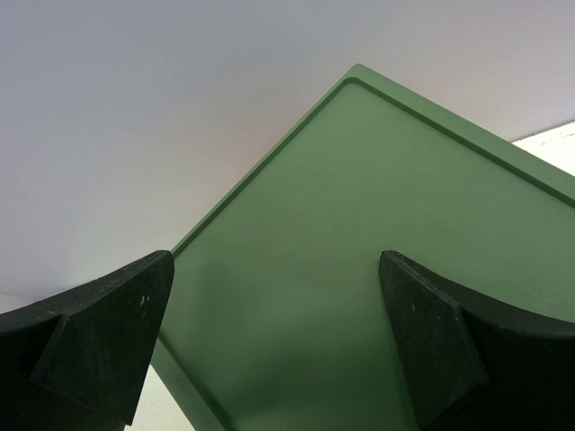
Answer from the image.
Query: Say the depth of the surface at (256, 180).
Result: 0.176 meters
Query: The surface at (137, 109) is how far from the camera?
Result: 0.231 meters
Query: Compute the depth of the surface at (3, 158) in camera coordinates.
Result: 0.241 meters
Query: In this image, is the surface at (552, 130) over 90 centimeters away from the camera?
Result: Nope
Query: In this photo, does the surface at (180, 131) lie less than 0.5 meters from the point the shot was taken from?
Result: Yep
